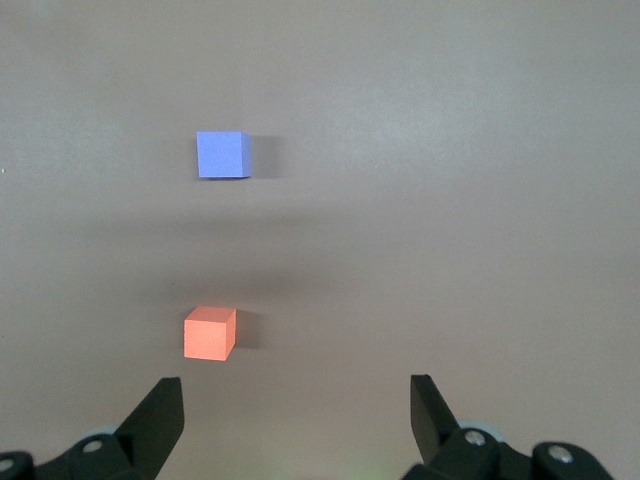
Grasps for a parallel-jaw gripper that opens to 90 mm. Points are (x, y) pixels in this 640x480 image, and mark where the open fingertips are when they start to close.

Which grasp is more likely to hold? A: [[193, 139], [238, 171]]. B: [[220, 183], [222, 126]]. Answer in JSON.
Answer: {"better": "B", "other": "finger_hits_object"}

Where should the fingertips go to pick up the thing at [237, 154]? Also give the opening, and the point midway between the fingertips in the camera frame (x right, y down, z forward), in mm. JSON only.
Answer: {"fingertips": [[225, 126], [226, 183]], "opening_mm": 78, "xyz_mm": [-135, -121, 541]}

